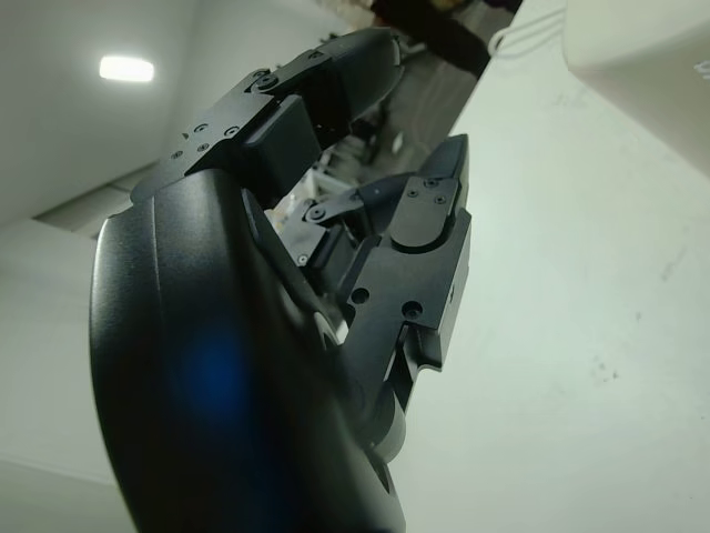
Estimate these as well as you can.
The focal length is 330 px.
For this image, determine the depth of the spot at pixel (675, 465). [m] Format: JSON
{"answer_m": 0.166}

